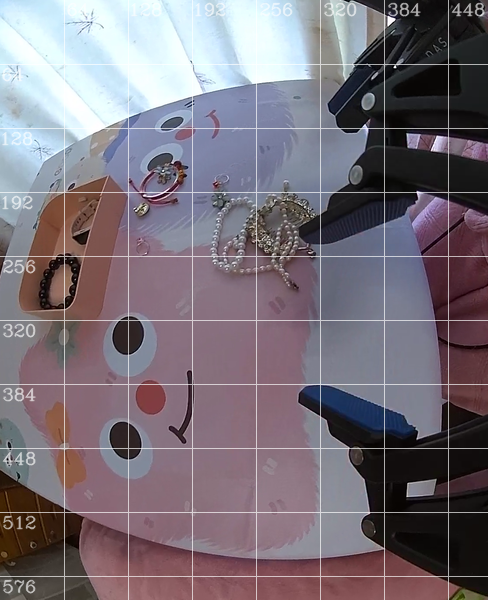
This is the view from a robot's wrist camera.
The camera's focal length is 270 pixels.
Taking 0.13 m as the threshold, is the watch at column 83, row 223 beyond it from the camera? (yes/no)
yes
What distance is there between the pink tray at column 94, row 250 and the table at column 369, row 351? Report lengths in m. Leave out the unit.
0.303
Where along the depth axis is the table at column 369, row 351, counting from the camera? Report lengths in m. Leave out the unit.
0.218
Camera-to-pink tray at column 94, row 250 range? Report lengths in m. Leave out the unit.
0.267
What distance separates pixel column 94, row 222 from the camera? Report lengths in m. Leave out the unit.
0.264
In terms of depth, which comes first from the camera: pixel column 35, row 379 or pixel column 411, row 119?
pixel column 411, row 119
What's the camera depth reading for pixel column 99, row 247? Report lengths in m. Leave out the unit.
0.277
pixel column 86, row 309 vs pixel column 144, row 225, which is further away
pixel column 144, row 225
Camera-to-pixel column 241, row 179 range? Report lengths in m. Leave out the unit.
0.298
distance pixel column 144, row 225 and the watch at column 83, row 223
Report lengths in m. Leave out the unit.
0.111
